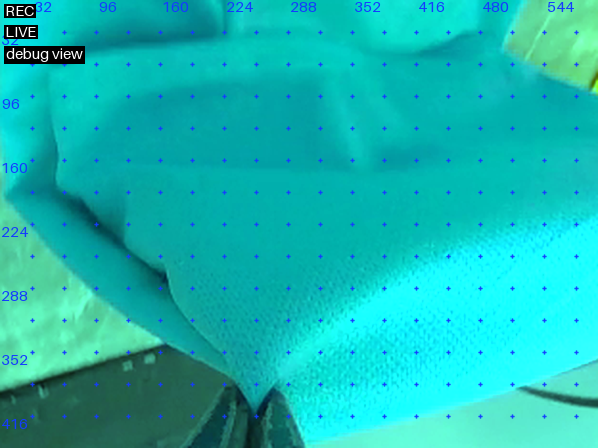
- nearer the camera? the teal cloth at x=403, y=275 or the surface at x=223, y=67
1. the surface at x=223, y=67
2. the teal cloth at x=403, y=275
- 2.
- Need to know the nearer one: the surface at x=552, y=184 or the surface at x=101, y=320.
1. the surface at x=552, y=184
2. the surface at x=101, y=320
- 1.
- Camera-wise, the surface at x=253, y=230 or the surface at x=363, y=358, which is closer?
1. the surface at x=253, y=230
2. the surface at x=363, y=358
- 2.
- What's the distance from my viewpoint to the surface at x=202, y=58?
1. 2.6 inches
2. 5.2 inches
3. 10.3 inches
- 3.
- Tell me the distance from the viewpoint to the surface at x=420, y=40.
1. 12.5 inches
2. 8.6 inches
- 1.
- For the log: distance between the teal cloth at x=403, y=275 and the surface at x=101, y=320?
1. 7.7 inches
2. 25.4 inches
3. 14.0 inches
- 1.
